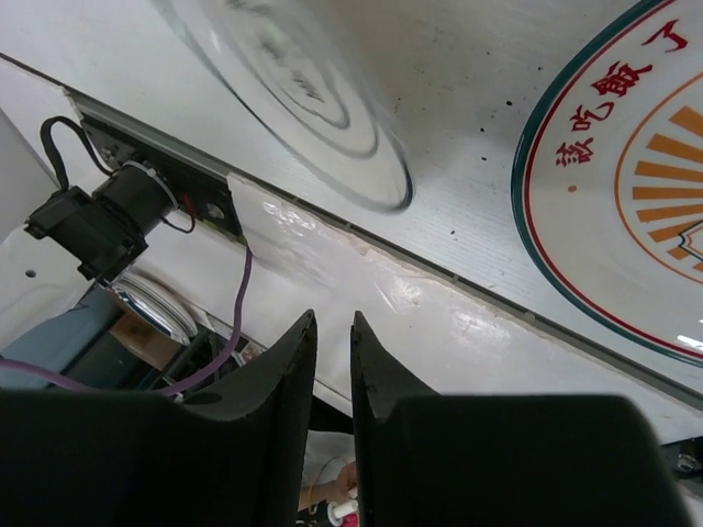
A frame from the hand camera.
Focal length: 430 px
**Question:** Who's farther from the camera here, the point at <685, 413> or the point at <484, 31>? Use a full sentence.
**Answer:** Comparing the point at <685, 413> with the point at <484, 31>, the object at greater depth is the point at <685, 413>.

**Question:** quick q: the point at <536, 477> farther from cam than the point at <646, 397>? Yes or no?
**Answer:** no

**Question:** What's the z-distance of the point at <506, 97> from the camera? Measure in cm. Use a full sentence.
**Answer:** The point at <506, 97> lies at roughly 19.2 centimetres from the camera.

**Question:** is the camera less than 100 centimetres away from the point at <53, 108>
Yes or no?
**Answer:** yes

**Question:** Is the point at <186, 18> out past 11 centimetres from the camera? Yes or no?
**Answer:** yes

